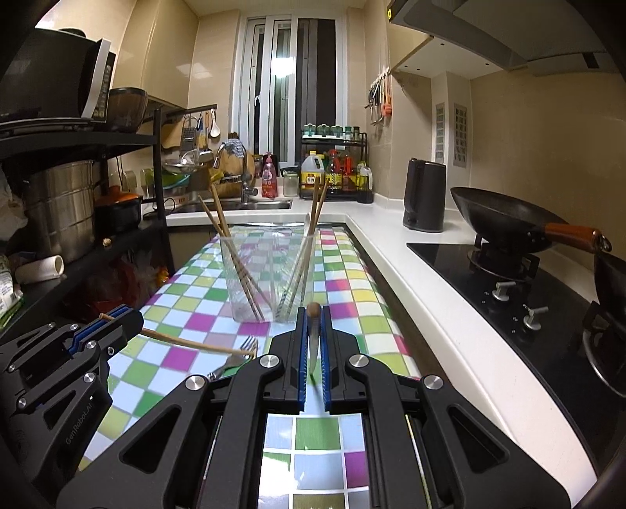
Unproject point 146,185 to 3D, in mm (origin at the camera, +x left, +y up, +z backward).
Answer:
(1028, 441, -1186)

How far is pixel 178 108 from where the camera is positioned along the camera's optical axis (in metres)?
1.171

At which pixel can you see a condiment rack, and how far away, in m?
(336, 168), 1.302 m

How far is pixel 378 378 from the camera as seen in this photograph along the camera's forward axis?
0.213 ft

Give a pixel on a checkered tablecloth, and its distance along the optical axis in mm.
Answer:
[352,313], 417 mm

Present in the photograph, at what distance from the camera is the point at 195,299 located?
44.5cm

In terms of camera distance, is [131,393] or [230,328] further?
[230,328]

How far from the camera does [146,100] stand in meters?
0.603

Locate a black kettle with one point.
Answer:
(424,195)

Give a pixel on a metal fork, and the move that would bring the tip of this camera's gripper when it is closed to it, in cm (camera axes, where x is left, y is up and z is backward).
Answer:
(234, 358), offset (11.1, -10.8, -17.7)

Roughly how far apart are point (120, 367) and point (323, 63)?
183.4 cm

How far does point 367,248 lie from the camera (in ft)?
2.162

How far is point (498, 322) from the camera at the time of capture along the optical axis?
0.911ft

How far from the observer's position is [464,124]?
0.803 metres

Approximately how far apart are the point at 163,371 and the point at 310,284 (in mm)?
270

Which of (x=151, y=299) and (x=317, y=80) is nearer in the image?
(x=151, y=299)

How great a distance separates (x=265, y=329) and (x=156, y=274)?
891 mm

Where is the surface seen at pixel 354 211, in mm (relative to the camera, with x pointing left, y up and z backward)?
(-186, 203, -1046)

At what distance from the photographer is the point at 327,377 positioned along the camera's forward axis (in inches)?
2.80

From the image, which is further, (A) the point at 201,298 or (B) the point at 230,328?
(A) the point at 201,298

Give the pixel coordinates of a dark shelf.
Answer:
[98, 249]

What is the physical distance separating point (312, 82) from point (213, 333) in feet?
5.313

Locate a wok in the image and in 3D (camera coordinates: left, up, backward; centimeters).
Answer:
[504,223], at (-37.0, 6.4, -34.9)
